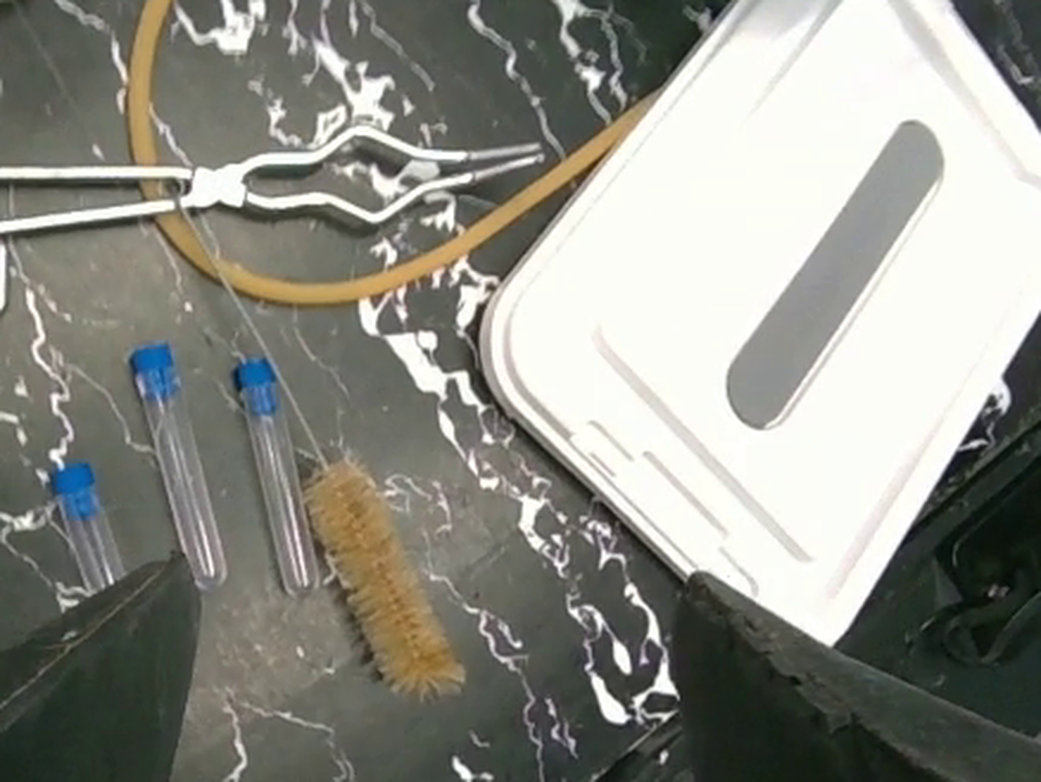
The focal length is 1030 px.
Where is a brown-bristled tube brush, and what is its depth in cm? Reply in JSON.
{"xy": [421, 671], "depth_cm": 36.7}
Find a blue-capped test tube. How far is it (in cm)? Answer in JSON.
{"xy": [155, 379], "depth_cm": 34.1}
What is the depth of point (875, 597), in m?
0.471
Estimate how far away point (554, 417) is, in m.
0.386
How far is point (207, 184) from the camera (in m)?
0.347
